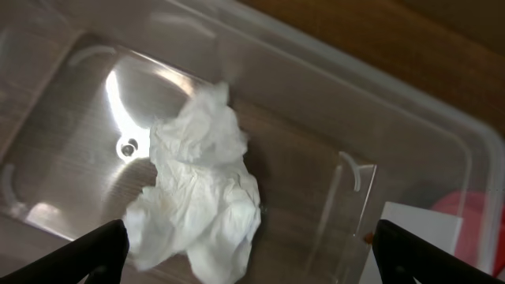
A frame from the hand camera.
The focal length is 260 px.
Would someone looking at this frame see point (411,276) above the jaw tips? No.
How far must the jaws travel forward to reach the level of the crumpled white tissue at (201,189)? Close to 7.3 centimeters.
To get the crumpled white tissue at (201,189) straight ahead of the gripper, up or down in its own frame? The gripper should go down.
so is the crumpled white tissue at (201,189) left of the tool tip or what yes
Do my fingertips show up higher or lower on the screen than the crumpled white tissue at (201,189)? In the picture, the fingertips appear lower than the crumpled white tissue at (201,189).
